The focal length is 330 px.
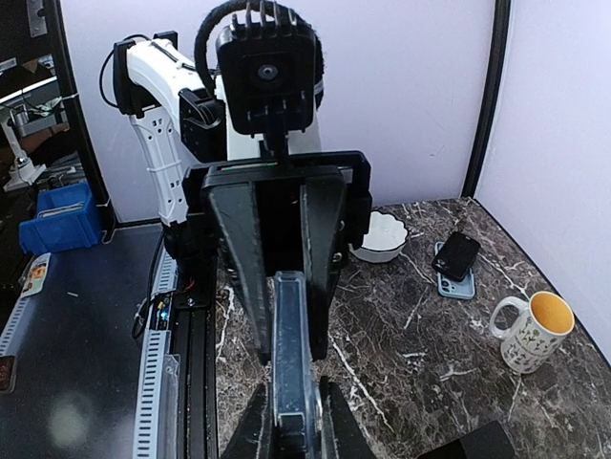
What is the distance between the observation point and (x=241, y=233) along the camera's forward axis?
0.136 metres

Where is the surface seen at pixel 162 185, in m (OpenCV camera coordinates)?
(-0.213, -0.072, 0.489)

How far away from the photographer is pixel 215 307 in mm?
575

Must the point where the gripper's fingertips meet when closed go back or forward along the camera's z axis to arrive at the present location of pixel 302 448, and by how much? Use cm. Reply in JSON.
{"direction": "back", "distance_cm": 2.5}

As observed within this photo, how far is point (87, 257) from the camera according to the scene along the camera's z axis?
0.678 m

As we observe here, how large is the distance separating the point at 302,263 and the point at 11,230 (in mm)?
1057

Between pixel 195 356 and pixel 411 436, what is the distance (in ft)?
1.164

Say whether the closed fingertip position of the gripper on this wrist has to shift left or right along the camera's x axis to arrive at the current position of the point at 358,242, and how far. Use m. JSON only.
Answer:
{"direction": "right", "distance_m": 0.038}

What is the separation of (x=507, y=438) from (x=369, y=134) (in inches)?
27.29

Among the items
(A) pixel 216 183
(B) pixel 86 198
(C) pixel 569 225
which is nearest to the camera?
(A) pixel 216 183

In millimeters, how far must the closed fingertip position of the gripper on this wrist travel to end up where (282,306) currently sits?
30

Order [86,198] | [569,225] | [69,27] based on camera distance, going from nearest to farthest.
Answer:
1. [69,27]
2. [569,225]
3. [86,198]

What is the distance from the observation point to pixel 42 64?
579mm

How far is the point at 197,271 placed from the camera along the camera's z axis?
0.617 meters

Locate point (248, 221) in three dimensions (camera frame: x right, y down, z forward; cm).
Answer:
(-2.1, -0.4, 14.0)

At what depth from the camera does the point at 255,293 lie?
124mm

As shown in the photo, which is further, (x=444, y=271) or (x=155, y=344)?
(x=444, y=271)

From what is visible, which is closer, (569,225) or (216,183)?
(216,183)

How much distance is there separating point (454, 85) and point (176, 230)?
73.2 centimetres

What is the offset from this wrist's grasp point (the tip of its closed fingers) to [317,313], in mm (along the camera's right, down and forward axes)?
(8, -20, 29)

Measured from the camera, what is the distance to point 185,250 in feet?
1.822

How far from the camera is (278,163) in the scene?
0.166 m

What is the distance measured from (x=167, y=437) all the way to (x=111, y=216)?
572 millimetres

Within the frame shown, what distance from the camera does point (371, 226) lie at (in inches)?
28.45

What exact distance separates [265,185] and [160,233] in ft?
2.199

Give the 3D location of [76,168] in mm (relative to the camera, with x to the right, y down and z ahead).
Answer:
(-813, -227, 1011)

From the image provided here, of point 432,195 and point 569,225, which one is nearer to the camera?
point 569,225
